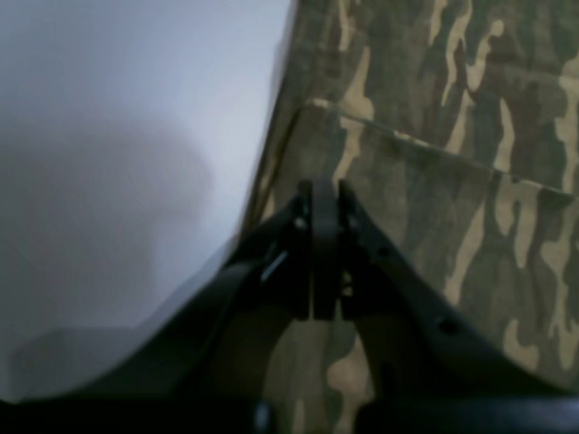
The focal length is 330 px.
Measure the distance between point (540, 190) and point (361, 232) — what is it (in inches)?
5.05

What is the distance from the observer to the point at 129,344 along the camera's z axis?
0.475ft

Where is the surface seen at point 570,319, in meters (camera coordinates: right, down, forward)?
(0.137, 0.050, 0.145)

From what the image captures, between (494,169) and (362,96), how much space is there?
0.253 feet

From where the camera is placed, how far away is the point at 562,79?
6.70 inches

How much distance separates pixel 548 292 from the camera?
5.80 inches

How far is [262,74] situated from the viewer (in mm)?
170

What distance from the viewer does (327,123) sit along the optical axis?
0.527 feet

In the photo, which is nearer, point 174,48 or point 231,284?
point 231,284

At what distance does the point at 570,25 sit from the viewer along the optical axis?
17.8 centimetres

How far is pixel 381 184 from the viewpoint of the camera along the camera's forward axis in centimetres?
15.6

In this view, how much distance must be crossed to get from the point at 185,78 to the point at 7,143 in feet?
0.284

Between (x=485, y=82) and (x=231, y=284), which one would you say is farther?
(x=485, y=82)

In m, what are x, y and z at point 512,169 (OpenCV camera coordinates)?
(0.115, -0.025, 0.158)

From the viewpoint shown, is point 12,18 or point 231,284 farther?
point 12,18

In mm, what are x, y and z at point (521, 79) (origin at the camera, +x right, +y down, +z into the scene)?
(128, -76, 168)

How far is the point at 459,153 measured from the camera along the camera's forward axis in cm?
15.9

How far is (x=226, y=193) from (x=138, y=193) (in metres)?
0.040

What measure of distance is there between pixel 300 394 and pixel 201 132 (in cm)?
12.9

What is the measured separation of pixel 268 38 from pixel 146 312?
14.6 cm

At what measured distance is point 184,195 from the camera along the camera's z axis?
0.158 m
